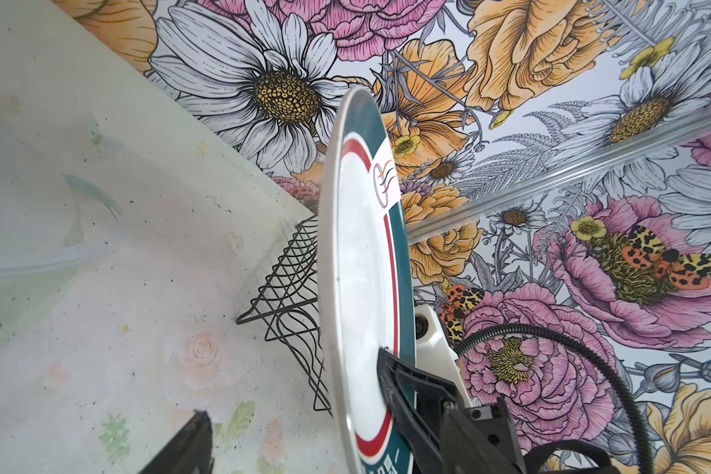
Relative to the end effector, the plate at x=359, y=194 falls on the right.
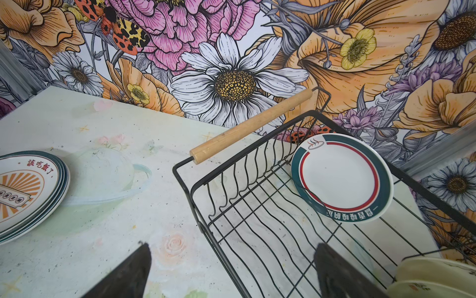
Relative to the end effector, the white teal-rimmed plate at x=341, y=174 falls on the right.
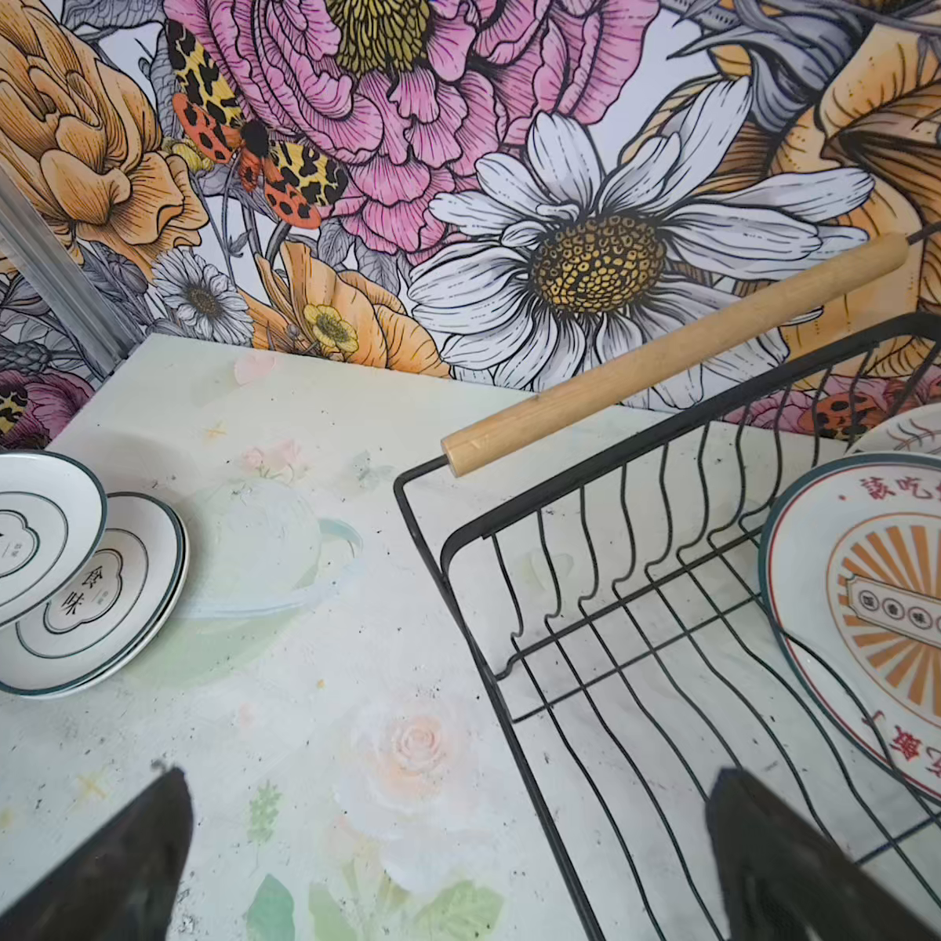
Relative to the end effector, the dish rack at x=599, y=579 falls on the right.
